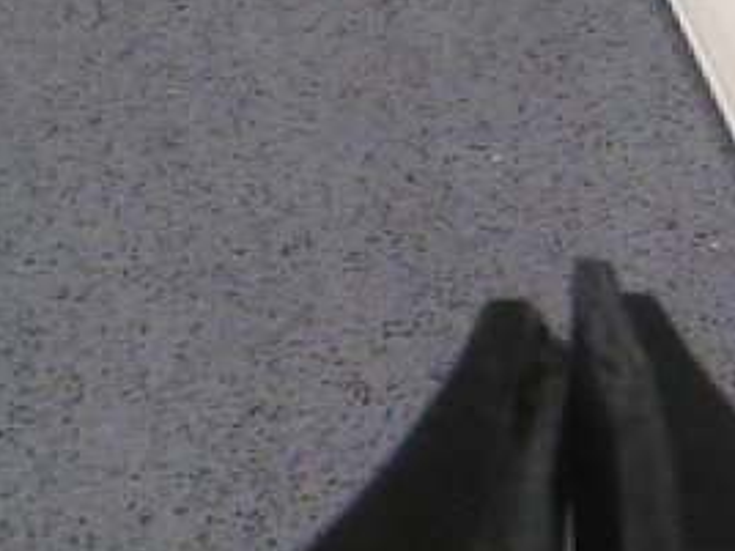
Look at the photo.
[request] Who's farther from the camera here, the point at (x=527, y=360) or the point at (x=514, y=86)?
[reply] point at (x=514, y=86)
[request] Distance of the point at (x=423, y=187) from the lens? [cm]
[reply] 41.7
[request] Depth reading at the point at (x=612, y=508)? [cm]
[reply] 9.6
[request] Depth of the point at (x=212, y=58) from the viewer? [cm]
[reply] 49.0
